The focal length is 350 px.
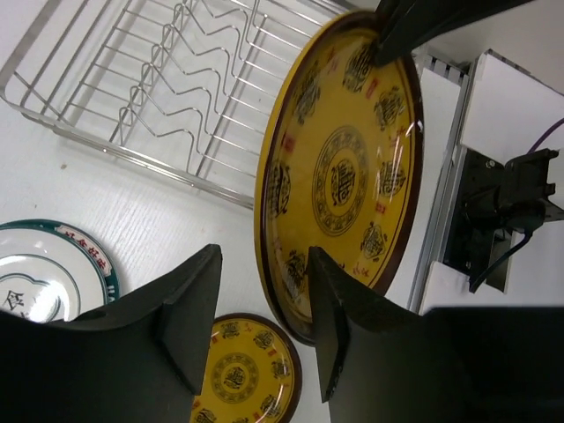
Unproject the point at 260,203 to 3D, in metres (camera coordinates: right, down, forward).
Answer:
(-0.005, -0.004, 0.116)

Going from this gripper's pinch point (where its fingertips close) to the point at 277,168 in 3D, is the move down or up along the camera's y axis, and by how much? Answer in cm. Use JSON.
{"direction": "up", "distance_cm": 3.4}

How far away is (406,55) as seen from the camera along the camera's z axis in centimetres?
17.5

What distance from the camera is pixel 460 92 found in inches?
23.49

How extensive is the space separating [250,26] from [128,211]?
1.068ft

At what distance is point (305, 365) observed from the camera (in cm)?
43.0

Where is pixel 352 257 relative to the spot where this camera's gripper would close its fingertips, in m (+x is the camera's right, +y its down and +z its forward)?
(0.050, 0.008, 0.050)

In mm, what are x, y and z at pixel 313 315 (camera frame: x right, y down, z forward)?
(16, 41, 143)

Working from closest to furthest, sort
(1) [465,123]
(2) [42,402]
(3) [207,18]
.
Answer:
(2) [42,402] → (3) [207,18] → (1) [465,123]

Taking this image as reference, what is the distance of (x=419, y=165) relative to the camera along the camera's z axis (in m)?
0.214

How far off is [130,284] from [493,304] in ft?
1.667

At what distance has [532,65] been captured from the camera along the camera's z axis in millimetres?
612

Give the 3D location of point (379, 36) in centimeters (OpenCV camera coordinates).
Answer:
(4.7, -8.1, 15.5)

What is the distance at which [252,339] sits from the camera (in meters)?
0.410

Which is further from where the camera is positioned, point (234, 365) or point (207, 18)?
point (207, 18)

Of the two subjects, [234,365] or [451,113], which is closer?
[234,365]

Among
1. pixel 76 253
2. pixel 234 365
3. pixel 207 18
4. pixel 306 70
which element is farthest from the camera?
pixel 207 18

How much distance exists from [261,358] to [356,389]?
0.367 meters

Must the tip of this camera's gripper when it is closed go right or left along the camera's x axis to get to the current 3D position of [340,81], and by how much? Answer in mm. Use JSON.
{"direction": "right", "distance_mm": 35}

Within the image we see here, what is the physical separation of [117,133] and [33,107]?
0.330 ft

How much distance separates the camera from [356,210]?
0.195m

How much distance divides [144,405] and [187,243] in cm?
36.1

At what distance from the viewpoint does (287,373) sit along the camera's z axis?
0.412 metres

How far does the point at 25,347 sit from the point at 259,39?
1.789ft

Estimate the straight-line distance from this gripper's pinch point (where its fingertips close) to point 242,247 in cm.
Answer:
29.7

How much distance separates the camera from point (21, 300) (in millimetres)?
359
